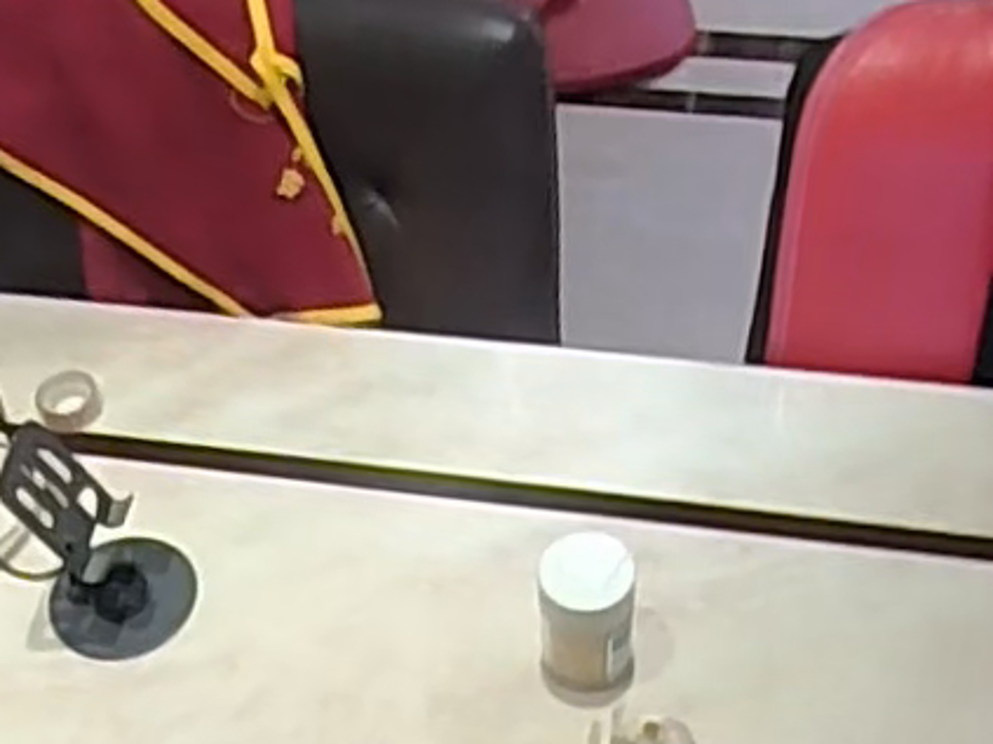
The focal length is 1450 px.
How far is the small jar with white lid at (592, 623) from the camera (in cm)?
78.2
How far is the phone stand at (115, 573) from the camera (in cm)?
82.8
